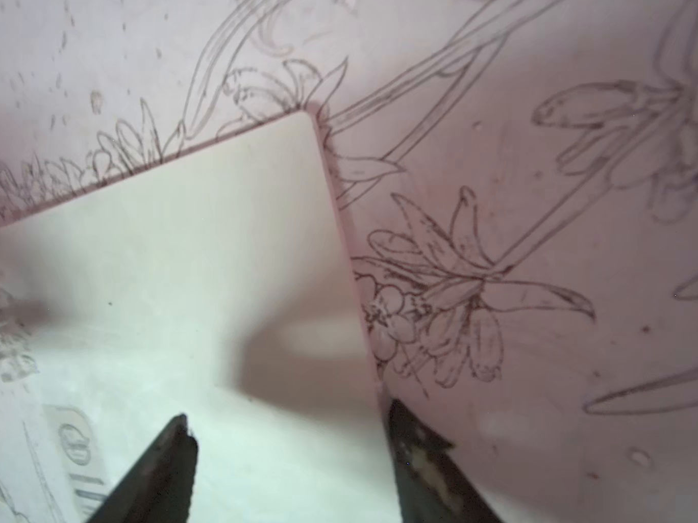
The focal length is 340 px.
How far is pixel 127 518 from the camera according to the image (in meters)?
0.061

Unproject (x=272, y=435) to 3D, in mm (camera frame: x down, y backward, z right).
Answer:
(54, -115, -26)

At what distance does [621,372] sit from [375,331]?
5.3 cm

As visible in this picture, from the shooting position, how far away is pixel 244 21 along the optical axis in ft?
0.281

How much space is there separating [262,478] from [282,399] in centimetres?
3.2

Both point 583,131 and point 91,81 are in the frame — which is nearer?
point 583,131

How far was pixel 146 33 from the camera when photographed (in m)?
0.092

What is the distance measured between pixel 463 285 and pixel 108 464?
6.41 inches

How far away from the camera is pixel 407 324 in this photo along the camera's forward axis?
9.6cm

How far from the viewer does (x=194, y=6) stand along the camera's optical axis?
0.087 meters

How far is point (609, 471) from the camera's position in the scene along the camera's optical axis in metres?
0.094

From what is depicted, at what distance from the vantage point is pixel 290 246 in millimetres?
98

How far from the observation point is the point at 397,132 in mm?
85

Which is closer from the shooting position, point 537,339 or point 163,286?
point 537,339

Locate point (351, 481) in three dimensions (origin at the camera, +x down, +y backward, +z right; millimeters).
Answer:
(63, -112, 0)

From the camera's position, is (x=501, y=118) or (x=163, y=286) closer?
(x=501, y=118)

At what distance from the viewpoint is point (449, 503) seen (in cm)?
7.3

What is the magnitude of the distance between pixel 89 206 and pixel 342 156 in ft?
0.315

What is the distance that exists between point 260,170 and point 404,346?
0.199 ft

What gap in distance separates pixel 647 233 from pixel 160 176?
0.406 ft

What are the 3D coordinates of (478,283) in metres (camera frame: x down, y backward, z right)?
(0.005, -0.090, 0.030)
